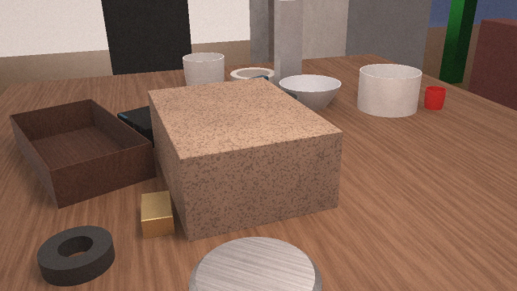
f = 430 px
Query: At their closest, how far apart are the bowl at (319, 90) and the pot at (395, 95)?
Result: around 32 mm
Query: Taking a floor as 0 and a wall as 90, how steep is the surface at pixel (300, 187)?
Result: around 90 deg
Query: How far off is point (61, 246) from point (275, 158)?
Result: around 225 mm
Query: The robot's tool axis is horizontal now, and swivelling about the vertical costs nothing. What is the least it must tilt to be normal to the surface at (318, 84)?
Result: around 30 deg
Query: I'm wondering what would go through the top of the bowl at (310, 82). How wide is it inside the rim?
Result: around 112 mm
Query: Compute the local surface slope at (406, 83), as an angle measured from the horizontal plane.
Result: around 90 deg
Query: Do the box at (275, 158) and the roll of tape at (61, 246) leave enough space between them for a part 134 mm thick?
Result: no
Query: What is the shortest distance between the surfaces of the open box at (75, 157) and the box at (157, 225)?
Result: around 68 mm
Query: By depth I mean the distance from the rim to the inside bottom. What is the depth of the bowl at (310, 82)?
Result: around 39 mm
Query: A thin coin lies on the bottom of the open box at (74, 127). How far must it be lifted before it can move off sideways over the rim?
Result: around 49 mm
